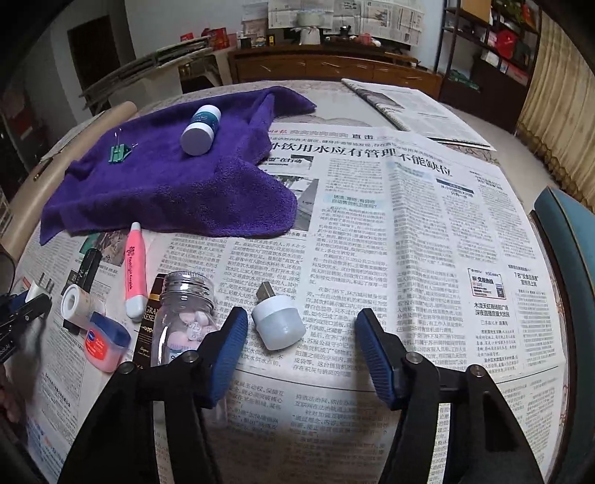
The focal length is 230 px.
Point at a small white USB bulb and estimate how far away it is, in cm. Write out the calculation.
Position in the image: (278, 323)
Endpoints: (255, 324), (294, 305)
Span in pixels = sqrt((294 - 255)^2 + (324 - 305)^2) = 43 px
Actual span: about 2.2 cm
Depth = focal length * actual span / span in pixels = 230 * 2.2 / 43 = 11.8 cm
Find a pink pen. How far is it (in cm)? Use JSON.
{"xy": [135, 270], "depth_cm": 13.2}
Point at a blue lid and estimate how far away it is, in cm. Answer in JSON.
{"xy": [111, 329], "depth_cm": 10.2}
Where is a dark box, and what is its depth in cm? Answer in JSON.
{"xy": [149, 320], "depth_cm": 11.3}
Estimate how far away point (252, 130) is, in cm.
17.9
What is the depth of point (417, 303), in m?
0.12
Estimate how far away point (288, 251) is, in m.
0.15
